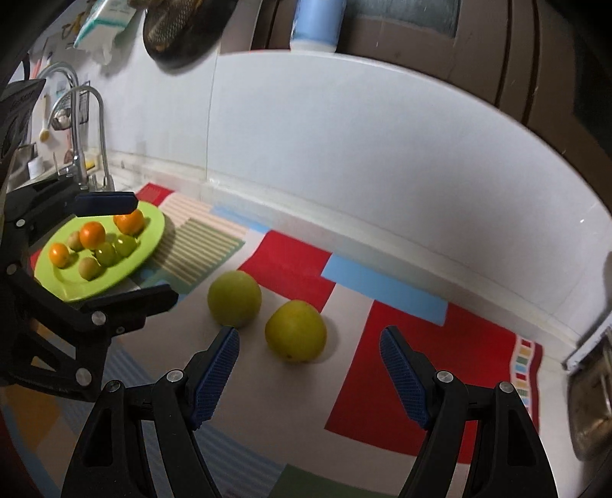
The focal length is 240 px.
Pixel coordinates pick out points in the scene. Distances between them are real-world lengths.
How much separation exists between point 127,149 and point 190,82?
0.284m

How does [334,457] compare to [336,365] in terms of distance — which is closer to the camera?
[334,457]

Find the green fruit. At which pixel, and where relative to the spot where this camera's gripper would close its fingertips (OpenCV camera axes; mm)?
[234, 298], offset (-61, -8, 53)

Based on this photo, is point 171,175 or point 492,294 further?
point 171,175

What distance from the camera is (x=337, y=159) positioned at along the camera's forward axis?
247mm

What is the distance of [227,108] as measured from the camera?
0.845 ft

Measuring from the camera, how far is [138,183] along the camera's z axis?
15.31 inches

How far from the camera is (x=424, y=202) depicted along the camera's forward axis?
0.232 metres

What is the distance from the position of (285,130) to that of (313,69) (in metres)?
0.084

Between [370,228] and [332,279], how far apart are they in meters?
0.077

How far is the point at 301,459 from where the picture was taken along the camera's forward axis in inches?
4.83

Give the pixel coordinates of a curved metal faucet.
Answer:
(76, 126)

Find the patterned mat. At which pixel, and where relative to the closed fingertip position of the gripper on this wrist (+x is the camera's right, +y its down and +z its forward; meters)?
(383, 382), offset (0.063, 0.068, 0.051)

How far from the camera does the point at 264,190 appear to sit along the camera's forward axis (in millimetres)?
307

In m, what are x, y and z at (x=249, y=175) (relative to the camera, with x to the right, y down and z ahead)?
(-0.084, -0.123, 0.305)

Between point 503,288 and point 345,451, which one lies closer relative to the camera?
point 345,451

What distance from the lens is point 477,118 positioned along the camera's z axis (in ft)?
0.512

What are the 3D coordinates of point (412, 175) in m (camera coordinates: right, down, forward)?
(0.110, -0.094, 0.222)

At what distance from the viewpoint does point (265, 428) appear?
0.450 ft

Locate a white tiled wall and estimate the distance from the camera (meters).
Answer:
(344, 153), 0.240 meters

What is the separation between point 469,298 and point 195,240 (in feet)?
1.162

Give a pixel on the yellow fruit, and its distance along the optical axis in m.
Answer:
[295, 335], 0.158 m
